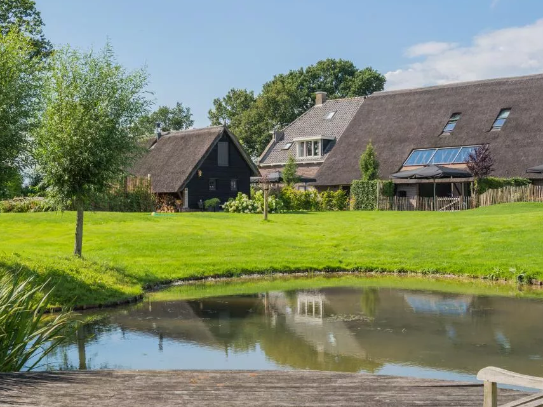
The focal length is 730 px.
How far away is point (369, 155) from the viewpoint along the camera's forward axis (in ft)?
128

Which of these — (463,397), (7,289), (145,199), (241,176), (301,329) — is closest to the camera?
(463,397)

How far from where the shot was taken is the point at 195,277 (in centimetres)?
1755

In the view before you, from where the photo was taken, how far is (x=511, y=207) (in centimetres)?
3077

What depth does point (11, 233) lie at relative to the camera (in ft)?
74.5

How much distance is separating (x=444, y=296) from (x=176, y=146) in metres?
29.2

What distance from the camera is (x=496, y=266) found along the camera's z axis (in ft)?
58.4

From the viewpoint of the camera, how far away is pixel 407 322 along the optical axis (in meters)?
12.2

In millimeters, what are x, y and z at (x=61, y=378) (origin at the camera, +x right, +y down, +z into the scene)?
(-1689, 1408, 5835)

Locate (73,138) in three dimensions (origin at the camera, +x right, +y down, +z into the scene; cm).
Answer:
(-451, -148, 1663)

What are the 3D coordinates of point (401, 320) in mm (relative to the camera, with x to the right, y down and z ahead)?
(2190, 1969, 12373)

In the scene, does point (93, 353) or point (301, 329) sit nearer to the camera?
point (93, 353)

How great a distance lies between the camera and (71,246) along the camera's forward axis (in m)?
20.0

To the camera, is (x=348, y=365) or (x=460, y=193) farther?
(x=460, y=193)

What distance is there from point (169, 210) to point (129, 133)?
22477mm

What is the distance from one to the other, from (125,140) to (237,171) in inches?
981

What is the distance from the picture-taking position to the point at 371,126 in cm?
4458

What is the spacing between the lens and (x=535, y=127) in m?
37.6

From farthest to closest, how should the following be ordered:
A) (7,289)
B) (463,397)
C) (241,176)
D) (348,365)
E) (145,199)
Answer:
(241,176) > (145,199) > (348,365) > (7,289) > (463,397)

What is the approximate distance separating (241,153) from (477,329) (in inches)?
1246

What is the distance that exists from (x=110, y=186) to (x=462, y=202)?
70.9 feet

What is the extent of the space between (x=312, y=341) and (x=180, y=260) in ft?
28.2

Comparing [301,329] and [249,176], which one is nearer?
[301,329]
